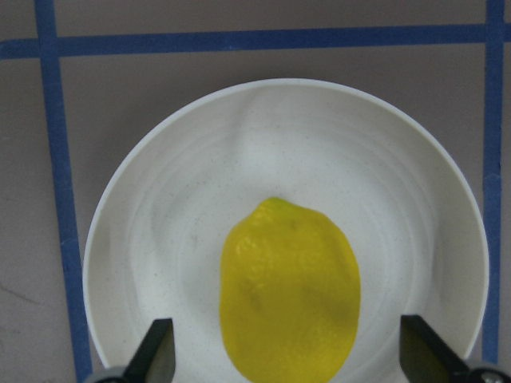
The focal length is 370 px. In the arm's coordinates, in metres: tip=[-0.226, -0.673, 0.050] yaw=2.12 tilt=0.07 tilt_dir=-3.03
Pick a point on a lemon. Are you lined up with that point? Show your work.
Lemon: at (290, 278)
Spot straight below the gripper: (284, 325)
Offset right in the image ≈ 0.001 m
Offset up in the image ≈ 0.025 m
Image right, in the arm's axes = (cos(yaw), sin(yaw)) = (cos(2.12), sin(2.12)) = (-0.522, 0.853)
Image up, in the arm's axes = (-sin(yaw), cos(yaw)) = (-0.853, -0.522)
Move = offset right * image right + offset up * image up = 0.001 * (-0.522, 0.853) + 0.025 * (-0.853, -0.522) = (-0.022, -0.012) m
Target = tip + move = (-0.226, -0.673) + (-0.022, -0.012) = (-0.248, -0.685) m
Distance to move = sqrt((-0.022)^2 + (-0.012)^2) = 0.025 m
Lined up (within 0.02 m)? 0.025 >= 0.02, so no
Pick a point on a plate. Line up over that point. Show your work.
Plate: at (320, 145)
Spot straight below the gripper: (284, 325)
Offset right in the image ≈ 0.024 m
Offset up in the image ≈ 0.079 m
Image right, in the arm's axes = (cos(yaw), sin(yaw)) = (cos(2.12), sin(2.12)) = (-0.522, 0.853)
Image up, in the arm's axes = (-sin(yaw), cos(yaw)) = (-0.853, -0.522)
Move = offset right * image right + offset up * image up = 0.024 * (-0.522, 0.853) + 0.079 * (-0.853, -0.522) = (-0.080, -0.021) m
Target = tip + move = (-0.226, -0.673) + (-0.080, -0.021) = (-0.306, -0.694) m
Distance to move = sqrt((-0.080)^2 + (-0.021)^2) = 0.083 m
Already lined up (within 0.02 m)? 0.083 >= 0.02, so no
